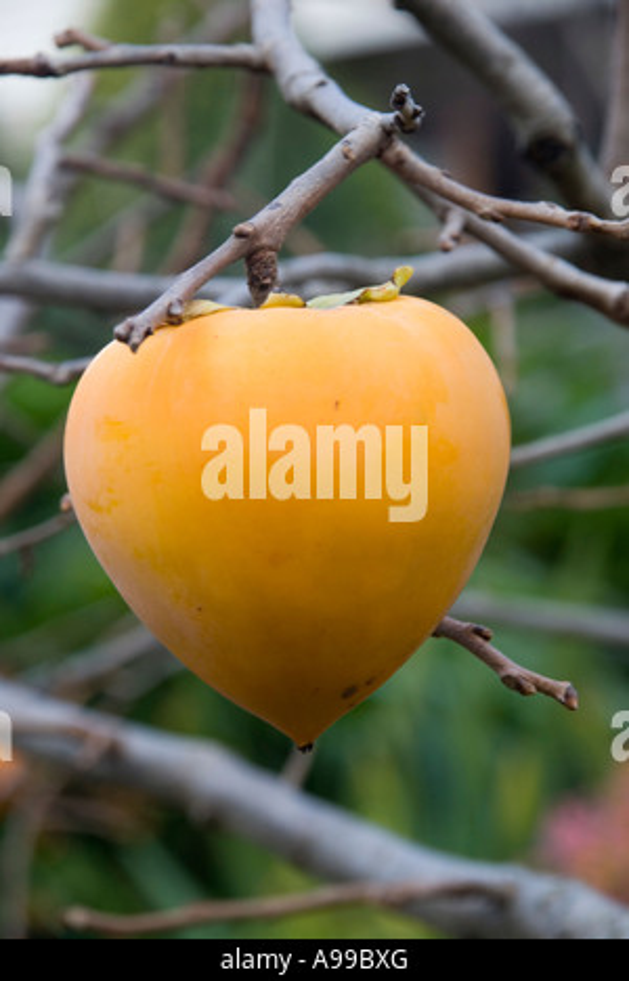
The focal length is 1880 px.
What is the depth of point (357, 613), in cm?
30.0
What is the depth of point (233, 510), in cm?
29.1
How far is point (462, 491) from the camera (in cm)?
30.1
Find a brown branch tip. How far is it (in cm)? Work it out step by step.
Position in the image: (506, 665)
Endpoints: (441, 623), (577, 707)
Apparent span = sqrt((577 - 441)**2 + (707 - 623)**2) = 160 px
Actual span ~ 2.6 cm
Depth = focal length * actual span / apparent span = 1880 * 2.6 / 160 = 30.6 cm
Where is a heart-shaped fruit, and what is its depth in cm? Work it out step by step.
Position in the image: (292, 491)
Endpoints: (103, 567), (506, 407)
Apparent span = sqrt((506 - 103)**2 + (567 - 407)**2) = 434 px
Actual span ~ 6.8 cm
Depth = focal length * actual span / apparent span = 1880 * 6.8 / 434 = 29.5 cm
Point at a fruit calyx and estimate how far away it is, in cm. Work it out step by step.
Position in the image: (300, 302)
Endpoints: (168, 321), (407, 281)
Apparent span = sqrt((407 - 168)**2 + (321 - 281)**2) = 242 px
Actual span ~ 4.1 cm
Depth = focal length * actual span / apparent span = 1880 * 4.1 / 242 = 31.9 cm
